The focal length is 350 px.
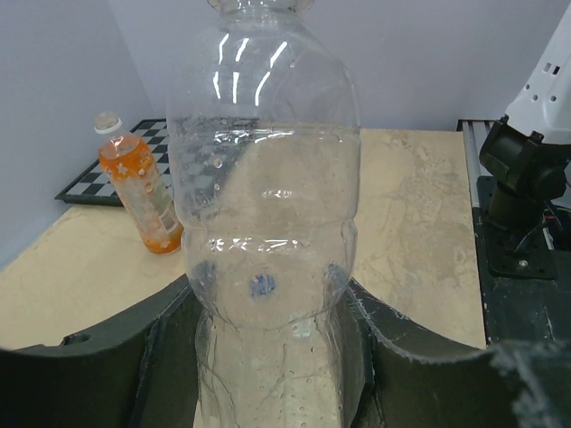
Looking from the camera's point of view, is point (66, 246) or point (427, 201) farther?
point (66, 246)

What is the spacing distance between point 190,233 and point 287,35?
0.189ft

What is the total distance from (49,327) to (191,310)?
46.9 cm

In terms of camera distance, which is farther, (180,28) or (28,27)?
(180,28)

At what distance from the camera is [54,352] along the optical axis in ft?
0.198

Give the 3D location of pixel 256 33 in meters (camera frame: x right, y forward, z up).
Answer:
(-0.007, 0.089, 0.046)

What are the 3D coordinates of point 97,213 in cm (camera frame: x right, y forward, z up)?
(-34.7, 64.8, 0.1)

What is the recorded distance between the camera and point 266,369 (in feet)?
0.313

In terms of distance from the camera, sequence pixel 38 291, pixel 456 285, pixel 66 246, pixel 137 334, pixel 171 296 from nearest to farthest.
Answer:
pixel 137 334
pixel 171 296
pixel 456 285
pixel 38 291
pixel 66 246

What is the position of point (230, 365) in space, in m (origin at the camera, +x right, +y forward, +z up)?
(-0.015, 0.096, -0.042)

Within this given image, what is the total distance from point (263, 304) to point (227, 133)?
4.4 cm

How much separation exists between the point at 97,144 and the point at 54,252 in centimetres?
28.1

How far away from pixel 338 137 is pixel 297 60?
2.2 centimetres

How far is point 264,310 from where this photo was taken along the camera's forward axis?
0.091 m

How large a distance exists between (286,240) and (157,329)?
0.126ft

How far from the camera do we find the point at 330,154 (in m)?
0.093

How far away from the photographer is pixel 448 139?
67.2 centimetres

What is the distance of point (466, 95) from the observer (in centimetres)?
66.6

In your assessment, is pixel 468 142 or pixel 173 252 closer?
pixel 173 252

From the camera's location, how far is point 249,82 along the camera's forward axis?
85 millimetres

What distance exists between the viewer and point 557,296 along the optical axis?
0.391 meters

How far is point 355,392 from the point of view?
0.097 m

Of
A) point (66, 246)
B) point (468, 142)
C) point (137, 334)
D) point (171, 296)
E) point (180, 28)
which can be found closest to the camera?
point (137, 334)
